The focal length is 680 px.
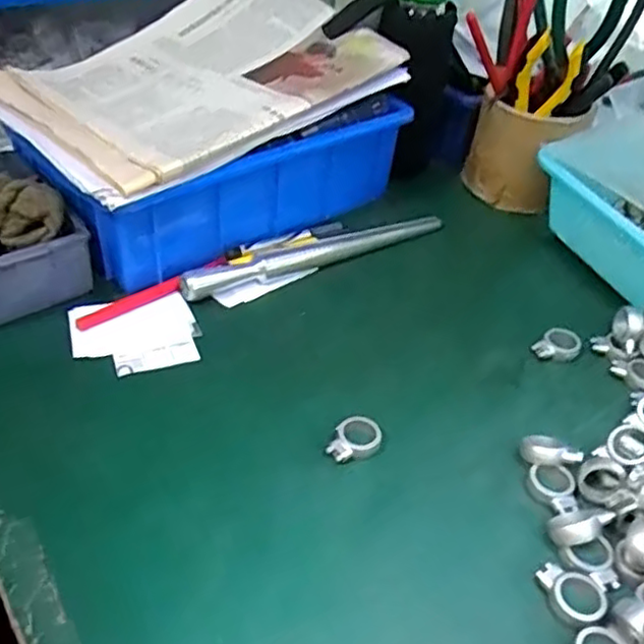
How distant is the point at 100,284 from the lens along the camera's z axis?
0.49 metres

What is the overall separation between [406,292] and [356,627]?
273 millimetres

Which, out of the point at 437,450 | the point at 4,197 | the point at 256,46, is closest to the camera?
the point at 437,450

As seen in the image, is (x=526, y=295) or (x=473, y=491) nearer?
(x=473, y=491)

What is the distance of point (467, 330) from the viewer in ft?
1.64

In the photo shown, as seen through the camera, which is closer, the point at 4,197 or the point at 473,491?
the point at 473,491

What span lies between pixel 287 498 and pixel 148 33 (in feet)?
1.40

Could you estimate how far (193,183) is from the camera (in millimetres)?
464

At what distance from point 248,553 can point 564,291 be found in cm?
34.1

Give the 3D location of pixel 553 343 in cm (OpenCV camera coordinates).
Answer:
(16.3, 1.5, 47.7)

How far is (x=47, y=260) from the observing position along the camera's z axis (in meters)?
0.45

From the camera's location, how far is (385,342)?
479 mm

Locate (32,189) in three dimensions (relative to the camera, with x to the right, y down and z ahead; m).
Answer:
(-0.199, -0.091, 0.464)

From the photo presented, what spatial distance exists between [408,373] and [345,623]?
0.18 m

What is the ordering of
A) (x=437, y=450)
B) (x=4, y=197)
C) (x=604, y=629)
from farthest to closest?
(x=4, y=197) → (x=437, y=450) → (x=604, y=629)

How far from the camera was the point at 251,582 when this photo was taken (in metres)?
0.34

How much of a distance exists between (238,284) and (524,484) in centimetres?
24.3

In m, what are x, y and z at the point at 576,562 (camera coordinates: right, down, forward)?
(0.130, 0.123, 0.345)

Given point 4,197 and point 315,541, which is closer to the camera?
point 315,541

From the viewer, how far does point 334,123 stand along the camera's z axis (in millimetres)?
539

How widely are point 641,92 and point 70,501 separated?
0.61 meters

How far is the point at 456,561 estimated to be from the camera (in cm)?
35.2

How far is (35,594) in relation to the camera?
0.32 m
